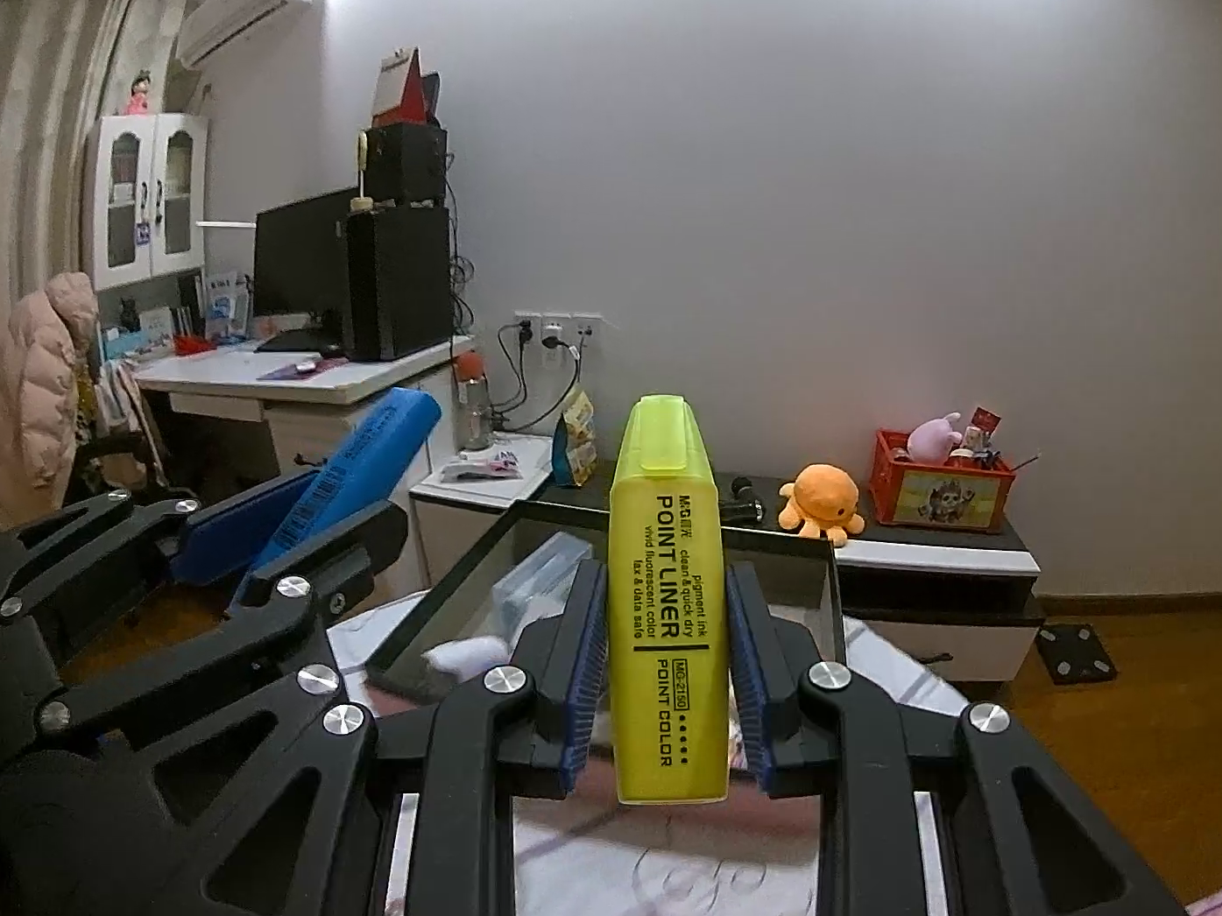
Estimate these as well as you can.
Find the distance between the yellow highlighter at (665, 524) and the camera. Estimated at 0.116 metres.
How much jaw opening does the yellow highlighter at (665, 524) require? Close to 0.023 metres.
What's the range from the camera to the red toy crate at (908, 492)? That's 1.126 metres.
